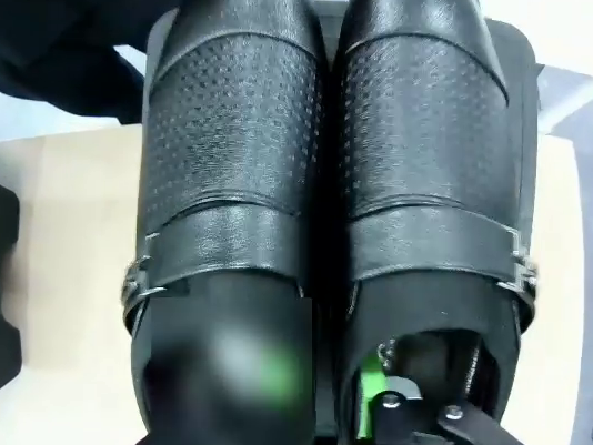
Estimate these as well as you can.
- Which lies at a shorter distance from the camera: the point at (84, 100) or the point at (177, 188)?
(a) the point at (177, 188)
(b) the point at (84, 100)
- a
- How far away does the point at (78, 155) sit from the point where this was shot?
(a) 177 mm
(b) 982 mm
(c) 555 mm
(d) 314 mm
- d
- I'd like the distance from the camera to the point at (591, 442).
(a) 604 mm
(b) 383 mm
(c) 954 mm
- c
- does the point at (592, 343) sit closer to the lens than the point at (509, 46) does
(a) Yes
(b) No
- b
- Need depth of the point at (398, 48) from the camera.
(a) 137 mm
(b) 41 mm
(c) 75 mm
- a
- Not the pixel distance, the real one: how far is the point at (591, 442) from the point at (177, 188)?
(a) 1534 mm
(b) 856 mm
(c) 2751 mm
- a
